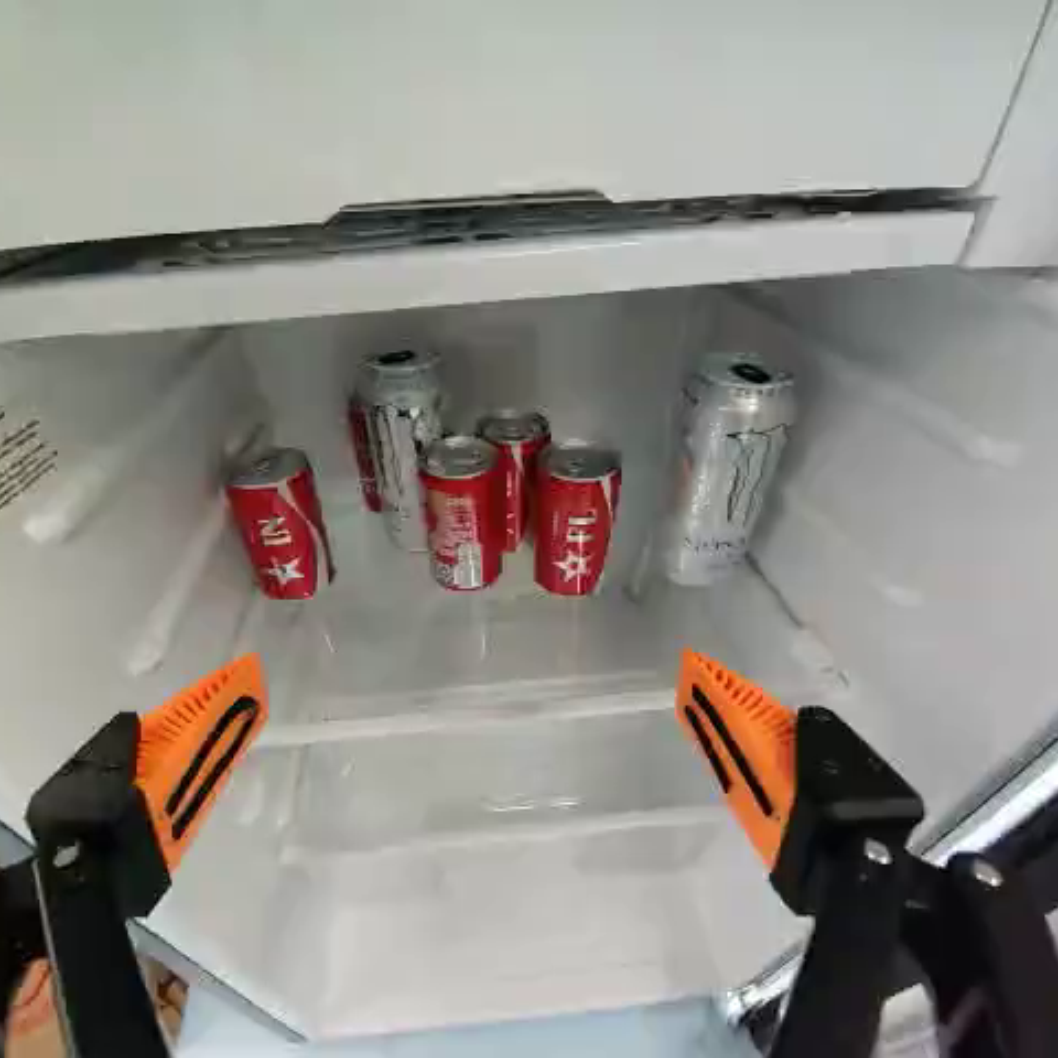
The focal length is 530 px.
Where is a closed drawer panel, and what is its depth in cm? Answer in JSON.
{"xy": [468, 111], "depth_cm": 13.9}
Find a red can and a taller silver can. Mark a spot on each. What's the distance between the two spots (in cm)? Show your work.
Red can: at (281, 521), depth ≈ 35.5 cm
Taller silver can: at (724, 470), depth ≈ 32.5 cm
Gap across the image ≈ 28.6 cm
Depth gap = 35.5 - 32.5 = 3.0 cm
Distance = sqrt(gap across the image^2 + depth gap^2) = sqrt(28.6^2 + 3.0^2) = 28.8 cm
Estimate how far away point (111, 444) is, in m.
0.250
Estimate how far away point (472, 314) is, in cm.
43.0
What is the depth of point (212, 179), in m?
0.144
